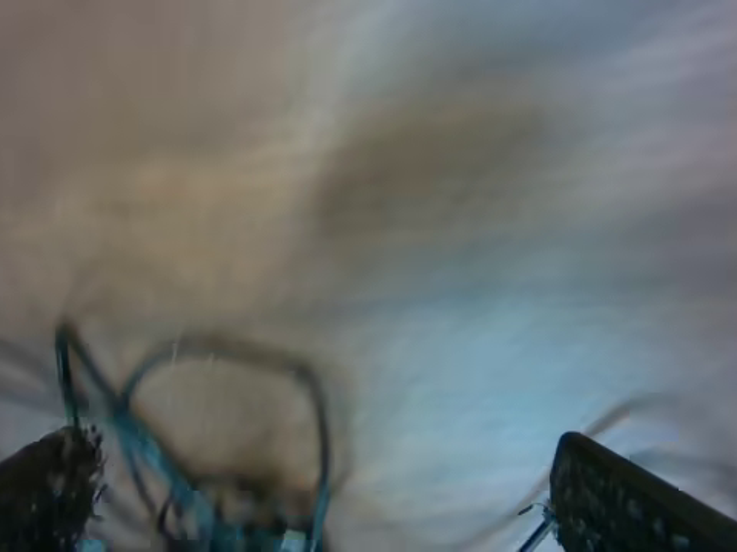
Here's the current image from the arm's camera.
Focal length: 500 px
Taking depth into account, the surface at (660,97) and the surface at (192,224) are 7.3 in apart.
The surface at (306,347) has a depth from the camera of 9.0 in.
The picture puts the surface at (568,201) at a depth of 7.3 in.
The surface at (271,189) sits 8.1 in from the camera.
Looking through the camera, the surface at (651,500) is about 2.8 in away.
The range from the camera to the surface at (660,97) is 6.6 in.
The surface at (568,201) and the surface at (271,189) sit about 4.5 in from each other.
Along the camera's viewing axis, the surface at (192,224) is 8.6 in out.
